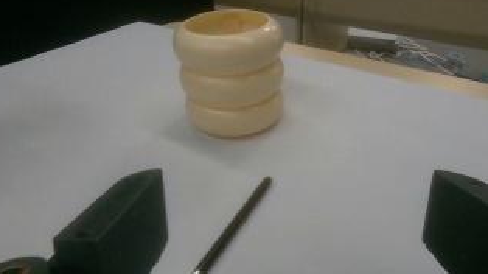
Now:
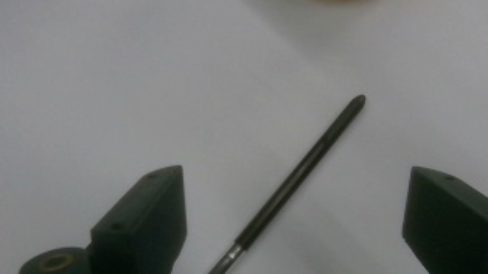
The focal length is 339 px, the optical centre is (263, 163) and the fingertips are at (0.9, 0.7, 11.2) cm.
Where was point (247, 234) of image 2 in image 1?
[205, 259]
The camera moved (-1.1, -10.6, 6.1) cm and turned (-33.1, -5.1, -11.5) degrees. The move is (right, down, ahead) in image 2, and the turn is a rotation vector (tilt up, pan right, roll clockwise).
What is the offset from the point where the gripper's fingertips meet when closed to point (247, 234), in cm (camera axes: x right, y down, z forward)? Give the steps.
In image 1: (205, 259)
Lens distortion: small
Without the rotation = (205, 259) rotated by (33.1, 5.1, 11.5) degrees = (238, 48)
Parallax in y = 48 − 234 = -186 px
Pixels from centre = 48 − 163 = -115 px
Depth = (focal length × move down − pixels from centre × move ahead) / parallax = (339 × (-10.6) − (-115) × 6.1) / (-186) = (-3593.4 − (-701.5)) / (-186) = -2891.9 / (-186) = 15.5 cm
Right of the camera = (x − centre x) × depth / focal length = (247 − 263) × 15.5 / 339 = -0.7 cm
Down from the camera = (y − centre y) × depth / focal length = (234 − 163) × 15.5 / 339 = 3.2 cm
Offset = (right, down, depth) − fingertips = (-0.7, 3.2, 15.5) − (0.9, 0.7, 11.2) = (-1.6, 2.5, 4.3) cm
Between the fingers? no
